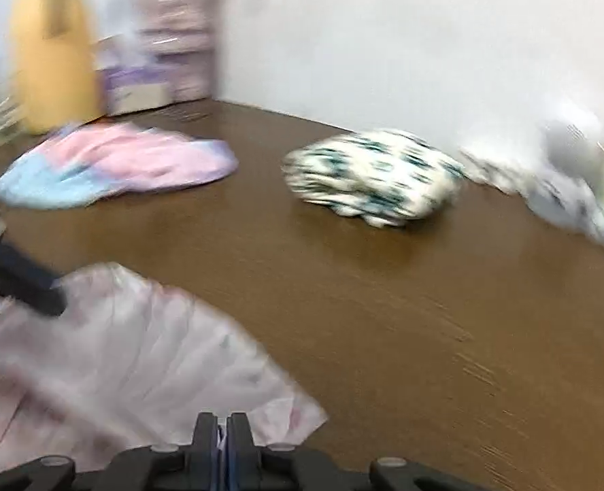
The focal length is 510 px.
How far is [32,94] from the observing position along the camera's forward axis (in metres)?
0.704

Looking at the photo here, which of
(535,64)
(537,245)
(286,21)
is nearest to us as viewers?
(537,245)

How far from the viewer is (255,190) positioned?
0.544m

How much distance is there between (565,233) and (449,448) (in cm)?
35.4

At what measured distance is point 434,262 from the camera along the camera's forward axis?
1.426 ft

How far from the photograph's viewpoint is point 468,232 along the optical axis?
1.615 feet

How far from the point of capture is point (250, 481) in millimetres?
91

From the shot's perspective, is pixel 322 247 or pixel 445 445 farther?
pixel 322 247

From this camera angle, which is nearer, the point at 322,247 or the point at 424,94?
the point at 322,247

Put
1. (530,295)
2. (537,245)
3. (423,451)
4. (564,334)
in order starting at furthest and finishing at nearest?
(537,245) > (530,295) > (564,334) > (423,451)

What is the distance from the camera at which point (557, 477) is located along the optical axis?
24.2 centimetres

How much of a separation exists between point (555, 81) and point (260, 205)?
0.396m

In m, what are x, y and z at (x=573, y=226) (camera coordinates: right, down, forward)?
(0.315, -0.029, 0.530)

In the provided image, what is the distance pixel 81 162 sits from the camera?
538mm

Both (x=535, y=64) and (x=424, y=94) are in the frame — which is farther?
(x=424, y=94)

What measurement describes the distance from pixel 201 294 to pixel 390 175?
21.7 centimetres

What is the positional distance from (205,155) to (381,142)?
0.697ft

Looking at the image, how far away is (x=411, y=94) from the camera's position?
0.696 m

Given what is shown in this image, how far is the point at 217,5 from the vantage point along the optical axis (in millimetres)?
866

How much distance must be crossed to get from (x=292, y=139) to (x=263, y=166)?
0.383 feet

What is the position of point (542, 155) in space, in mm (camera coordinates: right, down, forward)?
(310, -120, 596)

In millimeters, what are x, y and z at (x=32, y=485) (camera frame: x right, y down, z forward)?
(-43, 39, 68)

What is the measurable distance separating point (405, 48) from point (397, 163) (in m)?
0.272
